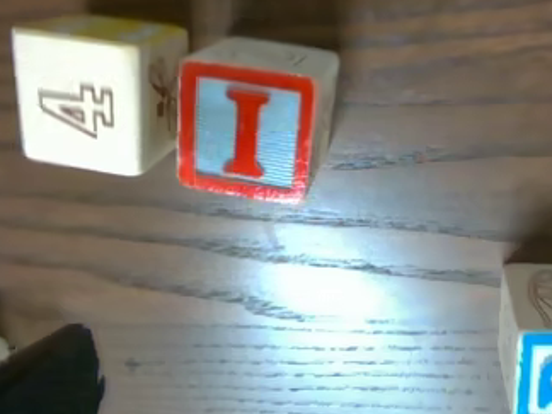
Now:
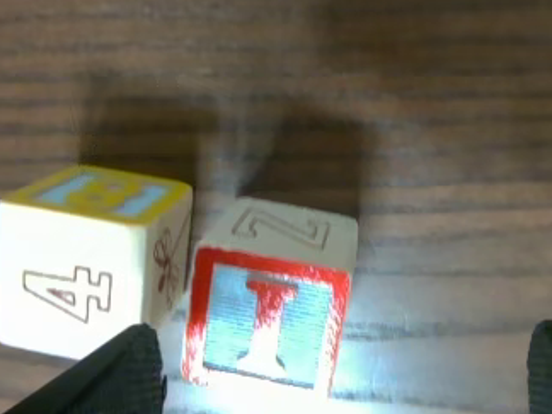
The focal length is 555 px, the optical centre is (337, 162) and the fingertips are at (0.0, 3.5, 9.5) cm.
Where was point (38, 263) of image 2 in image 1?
[50, 85]
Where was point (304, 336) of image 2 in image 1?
[280, 142]
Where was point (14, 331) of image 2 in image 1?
[39, 147]
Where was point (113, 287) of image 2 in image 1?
[114, 103]
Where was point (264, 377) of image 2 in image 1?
[247, 180]
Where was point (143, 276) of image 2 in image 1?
[140, 94]
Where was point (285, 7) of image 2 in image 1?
out of view
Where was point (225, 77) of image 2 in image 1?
out of view
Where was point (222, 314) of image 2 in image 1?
[207, 124]
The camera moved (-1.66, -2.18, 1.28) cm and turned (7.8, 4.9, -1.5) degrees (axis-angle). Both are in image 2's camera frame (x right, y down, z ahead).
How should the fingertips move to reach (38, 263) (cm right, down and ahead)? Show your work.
Match in image 1: (50, 85)
Lens distortion: small
Without the rotation = (50, 85) rotated by (-7.8, -4.9, 1.5) degrees = (-8, 151)
Disparity in y = 151 - 263 = -112 px
Pixels from centre = 151 - 162 = -11 px
Depth = (focal length * move down - pixels from centre * move ahead) / disparity = (555 * (-2.18) - (-11) * 1.28) / (-112) = (-1209.9 - (-14.08)) / (-112) = -1195.82 / (-112) = 10.7 cm
Right of the camera = (x - centre x) * depth / focal length = (38 - 337) * 10.7 / 555 = -5.8 cm
Down from the camera = (y - centre y) * depth / focal length = (263 - 162) * 10.7 / 555 = 1.9 cm
Offset = (right, down, depth) - fingertips = (-5.8, 1.9, 10.7) - (0.0, 3.5, 9.5) = (-5.8, -1.6, 1.2) cm
Between the fingers? no
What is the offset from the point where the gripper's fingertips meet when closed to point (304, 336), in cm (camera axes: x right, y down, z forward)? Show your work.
Match in image 1: (280, 142)
Lens distortion: small
Without the rotation = (280, 142) rotated by (-7.8, -4.9, 1.5) degrees = (231, 216)
Disparity in y = 216 - 336 = -120 px
Pixels from centre = 216 - 162 = 54 px
Depth = (focal length * move down - pixels from centre * move ahead) / disparity = (555 * (-2.18) - 54 * 1.28) / (-120) = (-1209.9 - 69.12) / (-120) = -1279.02 / (-120) = 10.7 cm
Right of the camera = (x - centre x) * depth / focal length = (304 - 337) * 10.7 / 555 = -0.6 cm
Down from the camera = (y - centre y) * depth / focal length = (336 - 162) * 10.7 / 555 = 3.4 cm
Offset = (right, down, depth) - fingertips = (-0.6, 3.4, 10.7) - (0.0, 3.5, 9.5) = (-0.6, -0.1, 1.2) cm
Between the fingers? maybe
